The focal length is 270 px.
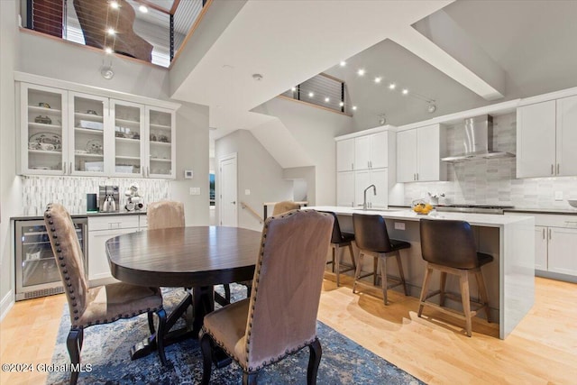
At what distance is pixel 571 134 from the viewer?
3.54m

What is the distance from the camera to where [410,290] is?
2.96m

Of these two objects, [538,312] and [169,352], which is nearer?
[169,352]

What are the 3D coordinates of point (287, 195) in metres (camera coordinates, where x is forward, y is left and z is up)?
(6.97, 0.04, -0.07)

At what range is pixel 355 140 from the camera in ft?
19.2

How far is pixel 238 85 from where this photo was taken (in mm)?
3719

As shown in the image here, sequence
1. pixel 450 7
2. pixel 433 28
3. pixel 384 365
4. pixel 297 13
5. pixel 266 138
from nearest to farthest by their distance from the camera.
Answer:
1. pixel 384 365
2. pixel 297 13
3. pixel 433 28
4. pixel 450 7
5. pixel 266 138

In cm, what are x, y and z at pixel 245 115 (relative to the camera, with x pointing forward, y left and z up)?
(516, 83, 149)

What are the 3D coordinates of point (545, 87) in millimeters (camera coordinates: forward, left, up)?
(4020, -3886, 1579)

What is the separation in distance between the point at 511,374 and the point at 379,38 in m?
2.86

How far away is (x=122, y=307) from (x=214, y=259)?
685mm

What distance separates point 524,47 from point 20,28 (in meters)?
6.93

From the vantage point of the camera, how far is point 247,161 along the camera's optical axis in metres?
6.30

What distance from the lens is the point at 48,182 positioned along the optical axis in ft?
11.1

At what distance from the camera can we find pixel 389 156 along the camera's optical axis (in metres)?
5.38

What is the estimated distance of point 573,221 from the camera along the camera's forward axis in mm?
3326

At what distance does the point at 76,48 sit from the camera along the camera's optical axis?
11.5ft

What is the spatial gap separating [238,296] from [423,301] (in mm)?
1880

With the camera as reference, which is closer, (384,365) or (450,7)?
(384,365)

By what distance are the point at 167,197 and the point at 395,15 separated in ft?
12.4

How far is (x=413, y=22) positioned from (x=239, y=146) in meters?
4.47

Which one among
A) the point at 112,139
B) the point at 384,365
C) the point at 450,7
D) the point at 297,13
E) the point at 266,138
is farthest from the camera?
the point at 266,138
